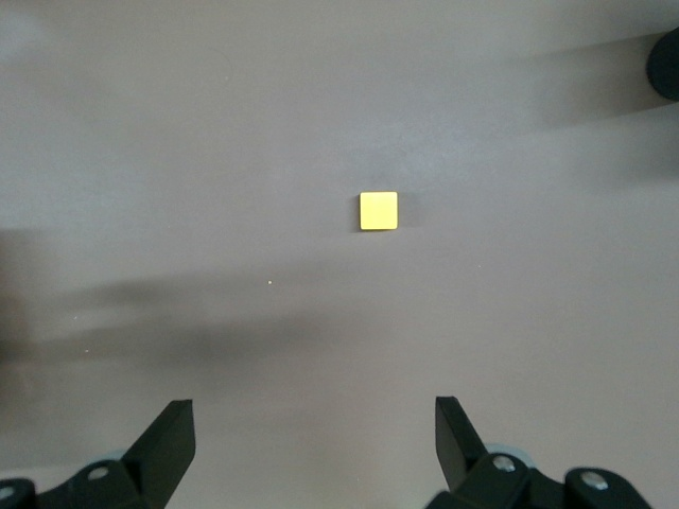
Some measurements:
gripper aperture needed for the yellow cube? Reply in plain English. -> About 5.0 cm, judging by the image.
